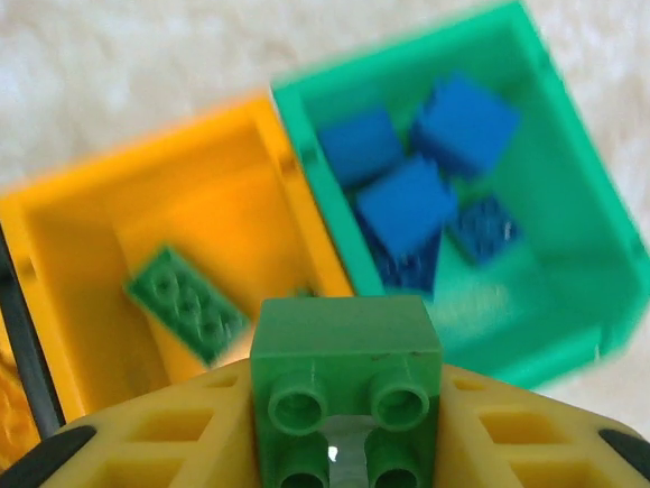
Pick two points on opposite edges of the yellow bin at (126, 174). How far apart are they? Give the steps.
Actual size: about 11.9 cm
Edges: (30, 311), (313, 201)
Size in pixels = sqrt((313 - 30)^2 + (311 - 201)^2) = 304 px
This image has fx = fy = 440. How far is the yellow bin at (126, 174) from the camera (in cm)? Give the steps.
Distance = focal length * actual size / size in pixels = 440 * 11.9 / 304 = 17.2 cm
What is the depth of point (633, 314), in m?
0.199
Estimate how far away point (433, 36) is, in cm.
19.2
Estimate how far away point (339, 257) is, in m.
0.183
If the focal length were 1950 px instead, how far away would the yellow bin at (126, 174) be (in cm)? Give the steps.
Distance = focal length * actual size / size in pixels = 1950 * 11.9 / 304 = 76.3 cm
